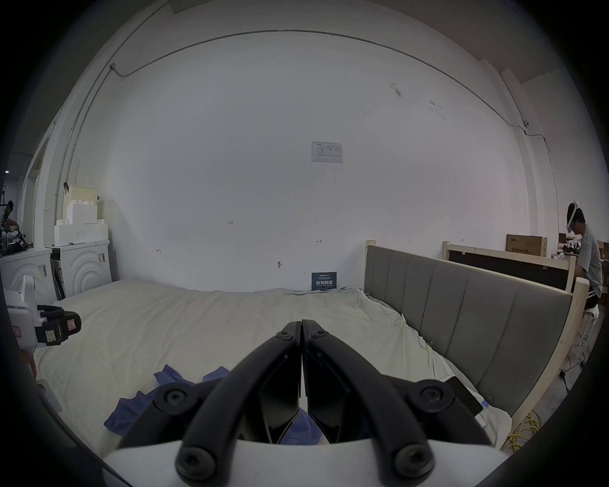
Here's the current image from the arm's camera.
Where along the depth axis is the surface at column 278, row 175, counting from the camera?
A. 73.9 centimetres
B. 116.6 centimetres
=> B
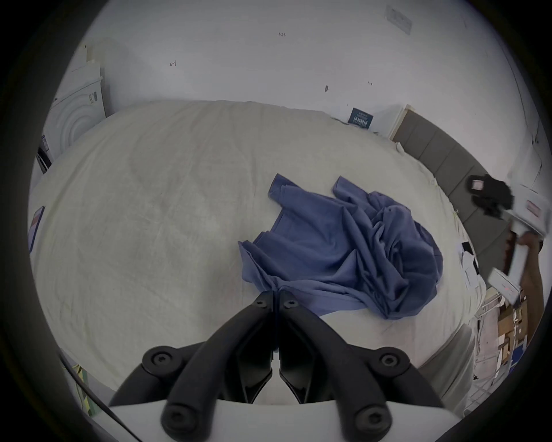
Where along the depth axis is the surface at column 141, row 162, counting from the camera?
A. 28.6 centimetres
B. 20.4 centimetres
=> A
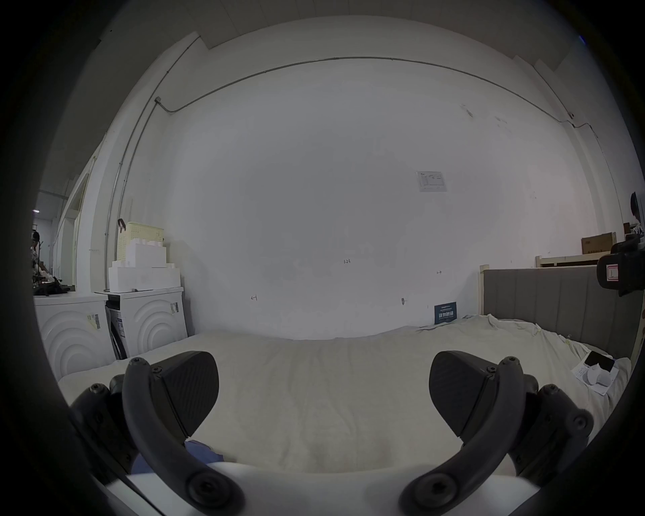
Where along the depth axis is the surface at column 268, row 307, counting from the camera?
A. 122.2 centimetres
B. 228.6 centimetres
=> A
